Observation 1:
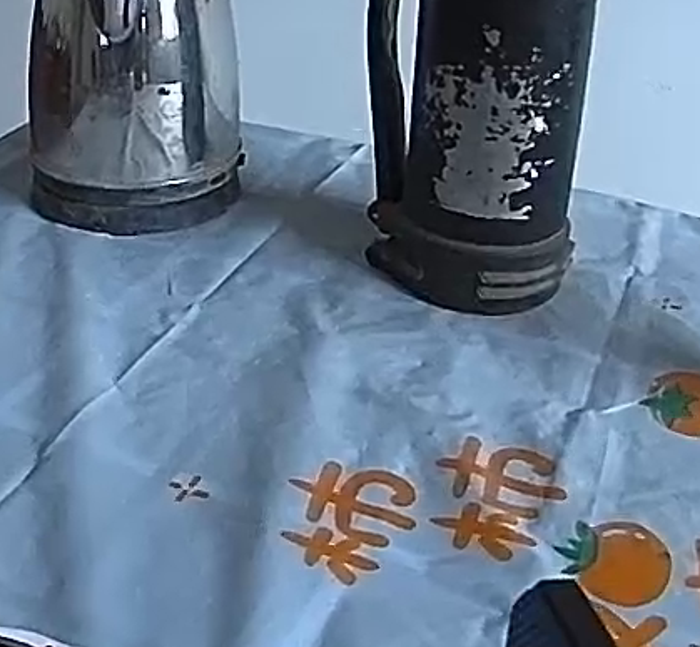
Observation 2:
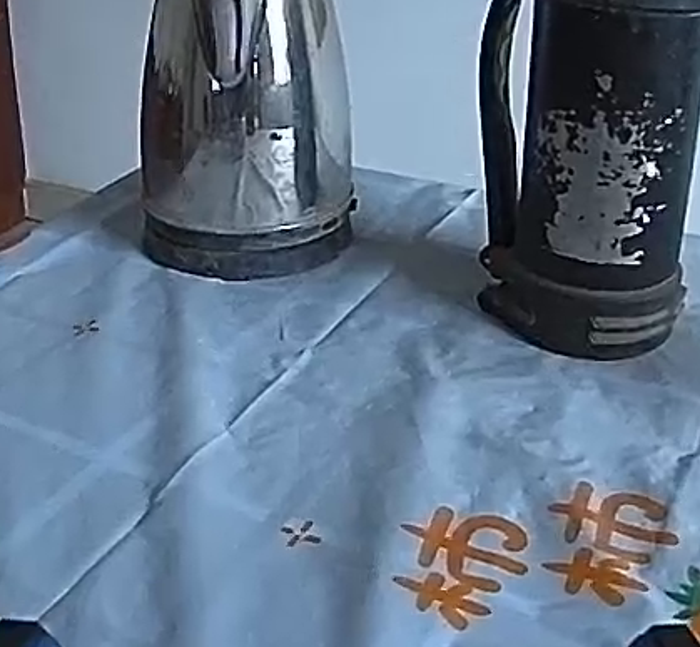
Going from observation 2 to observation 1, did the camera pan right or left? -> right
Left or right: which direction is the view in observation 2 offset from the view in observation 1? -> left
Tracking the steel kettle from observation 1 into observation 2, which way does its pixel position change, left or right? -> right
